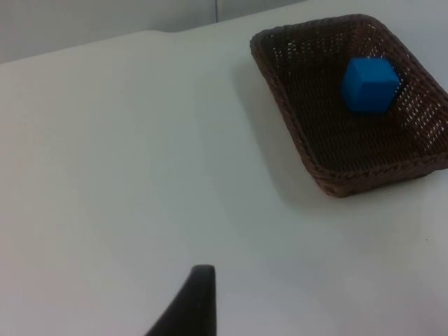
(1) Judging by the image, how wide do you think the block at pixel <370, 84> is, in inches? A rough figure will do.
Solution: 3
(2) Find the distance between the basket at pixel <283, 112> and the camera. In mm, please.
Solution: 499
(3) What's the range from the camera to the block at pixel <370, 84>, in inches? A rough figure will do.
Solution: 21
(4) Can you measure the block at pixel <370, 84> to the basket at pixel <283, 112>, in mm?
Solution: 122
